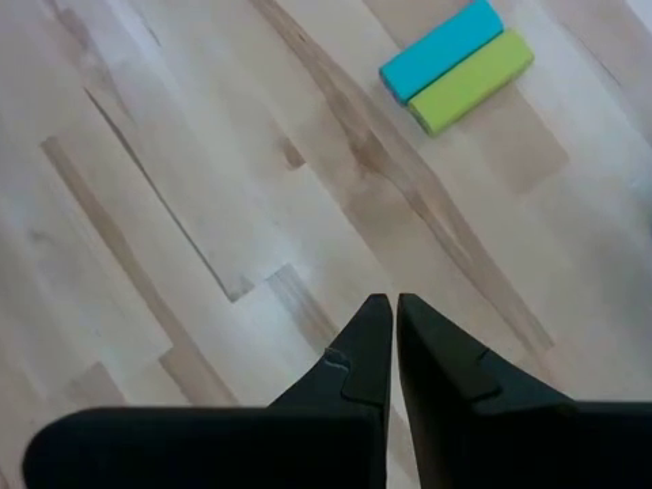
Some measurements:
Prompt: Range to the point at (333, 247)?
Response: Close to 27.0 cm.

Prompt: Is distance camera to the point at (257, 205) smaller than 10 cm? True or false?
Response: False.

Prompt: Taking 61 cm as the threshold, is the point at (393, 124) beyond it from the camera? True or false?
Response: False.

Prompt: Can you tell how far the point at (323, 394) is from the camera?
Response: The point at (323, 394) sits about 6.1 cm away.

Prompt: How far away from the viewer does the point at (575, 56) sit?
Response: Around 25.9 cm.

